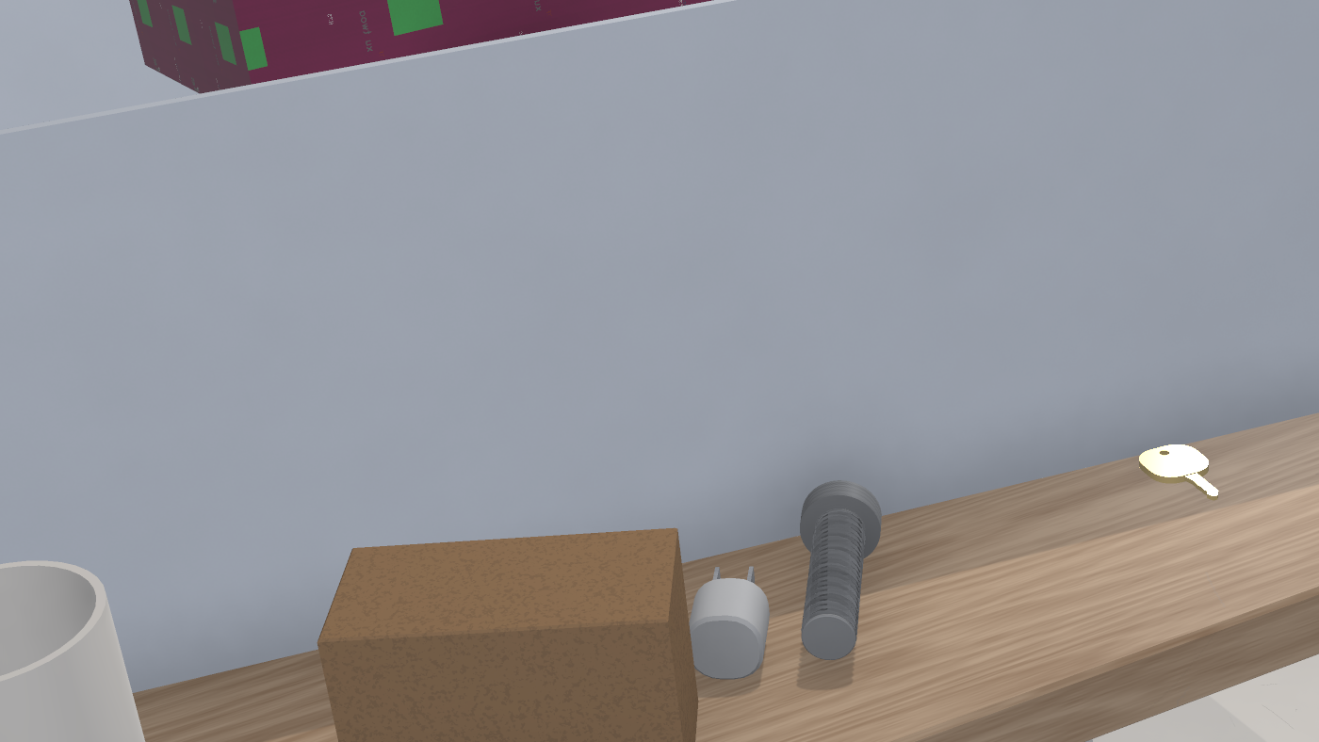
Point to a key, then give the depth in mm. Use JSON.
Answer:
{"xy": [1178, 467], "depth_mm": 825}

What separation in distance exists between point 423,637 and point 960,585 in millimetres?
225

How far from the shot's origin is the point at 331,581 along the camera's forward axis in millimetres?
768

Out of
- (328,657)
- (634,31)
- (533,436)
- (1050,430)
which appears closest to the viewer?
(328,657)

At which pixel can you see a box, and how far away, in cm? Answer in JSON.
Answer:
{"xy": [513, 641], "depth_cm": 64.5}

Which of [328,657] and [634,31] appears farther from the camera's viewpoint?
[634,31]

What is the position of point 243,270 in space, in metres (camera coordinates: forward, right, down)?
(0.711, -0.144, -0.035)

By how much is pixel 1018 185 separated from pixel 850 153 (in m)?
0.071

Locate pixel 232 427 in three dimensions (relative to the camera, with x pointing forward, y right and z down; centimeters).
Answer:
(73.3, -15.3, 2.0)

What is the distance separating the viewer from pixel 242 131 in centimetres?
69.1

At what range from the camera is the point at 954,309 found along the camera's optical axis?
2.600ft

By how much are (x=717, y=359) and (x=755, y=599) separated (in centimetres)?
9.6

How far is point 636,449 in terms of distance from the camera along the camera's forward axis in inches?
30.71

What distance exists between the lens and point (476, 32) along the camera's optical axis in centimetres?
83.3

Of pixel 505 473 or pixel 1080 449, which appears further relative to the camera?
pixel 1080 449

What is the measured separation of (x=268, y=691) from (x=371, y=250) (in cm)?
17.0

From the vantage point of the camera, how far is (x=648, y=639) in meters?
0.641

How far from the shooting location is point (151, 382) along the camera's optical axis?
0.718 meters

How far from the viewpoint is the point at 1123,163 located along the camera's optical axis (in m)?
0.786
